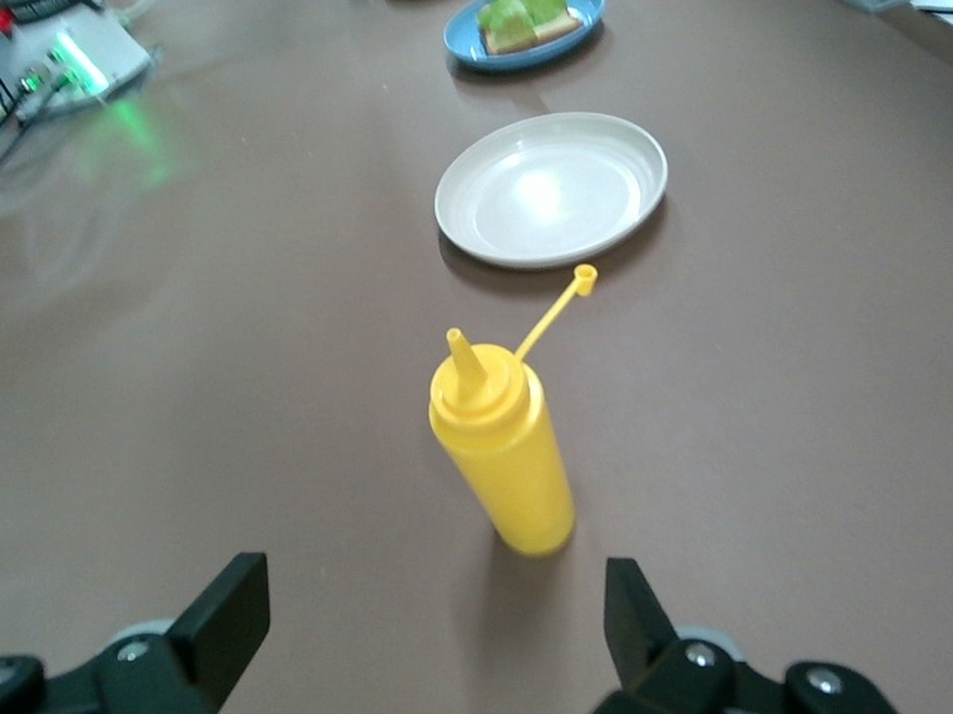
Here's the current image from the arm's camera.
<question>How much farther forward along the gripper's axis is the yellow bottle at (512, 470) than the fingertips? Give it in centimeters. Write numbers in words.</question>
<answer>Seven centimetres</answer>
